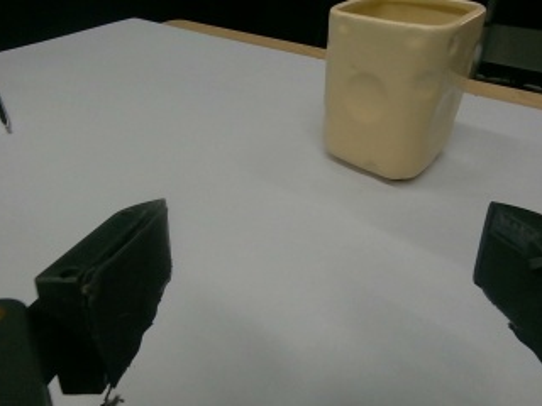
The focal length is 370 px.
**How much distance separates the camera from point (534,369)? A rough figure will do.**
16 centimeters

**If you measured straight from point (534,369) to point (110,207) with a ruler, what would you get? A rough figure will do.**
26 centimeters

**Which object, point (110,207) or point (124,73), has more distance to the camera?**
Point (124,73)

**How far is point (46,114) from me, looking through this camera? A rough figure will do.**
38 centimeters

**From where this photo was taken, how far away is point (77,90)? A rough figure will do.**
43 centimeters

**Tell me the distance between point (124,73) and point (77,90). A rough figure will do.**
6 centimeters

